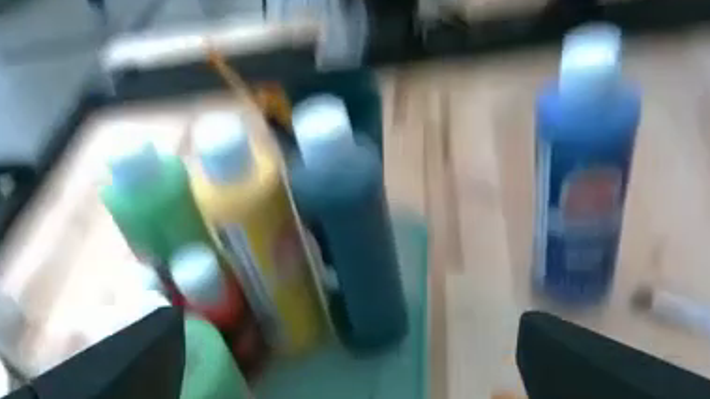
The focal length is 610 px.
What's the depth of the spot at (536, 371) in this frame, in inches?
4.0 inches.

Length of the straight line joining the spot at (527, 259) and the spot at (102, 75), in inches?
22.3 inches.

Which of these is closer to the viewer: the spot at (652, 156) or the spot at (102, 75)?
The spot at (652, 156).

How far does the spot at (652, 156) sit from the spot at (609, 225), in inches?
6.5 inches.

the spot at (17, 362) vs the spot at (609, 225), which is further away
The spot at (17, 362).

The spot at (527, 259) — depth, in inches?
16.7 inches.

